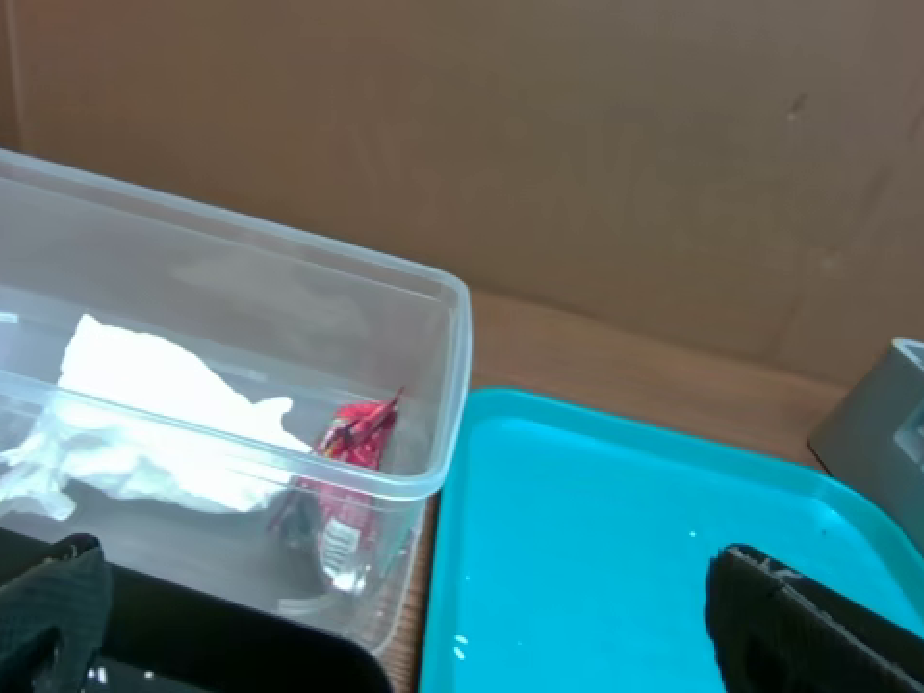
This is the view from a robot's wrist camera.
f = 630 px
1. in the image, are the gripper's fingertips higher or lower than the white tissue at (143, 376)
lower
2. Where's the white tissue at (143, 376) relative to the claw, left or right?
left
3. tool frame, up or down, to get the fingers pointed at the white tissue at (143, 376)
down
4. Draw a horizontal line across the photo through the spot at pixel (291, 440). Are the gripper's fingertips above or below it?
below
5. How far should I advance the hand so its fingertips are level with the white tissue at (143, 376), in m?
0.206 metres
